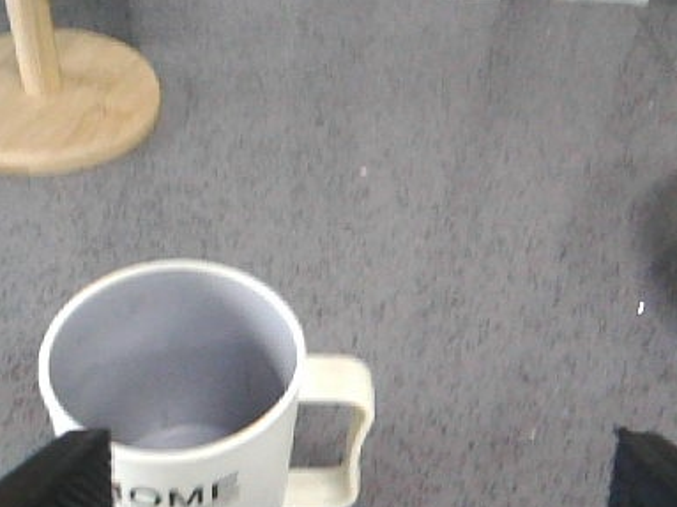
[request] From where this photo was taken, how far away is the surface at [32, 6]? Reply in plain English.
[reply] It's 48.1 cm away.
[request] From where this photo was taken, how far away is the surface at [60, 98]? Reply in plain English.
[reply] It's 52.0 cm away.
[request] From where this photo was taken, how far away is the surface at [112, 69]? Reply in plain English.
[reply] It's 54.6 cm away.
[request] From where this photo was taken, how far away is the surface at [319, 504]? Reply in plain English.
[reply] It's 33.9 cm away.
[request] From where this photo was taken, how far away is the surface at [7, 223]? Reply in plain English.
[reply] It's 45.7 cm away.
[request] From where this photo was taken, how far away is the surface at [46, 76]? Reply in plain English.
[reply] It's 51.3 cm away.
[request] How far does the camera sit from the surface at [262, 408]? Reply in plain English.
[reply] Somewhere near 34.6 cm.
[request] How far does the surface at [319, 504] sit from the surface at [262, 408]? Reply in plain English.
[reply] About 4.3 cm, straight-line.
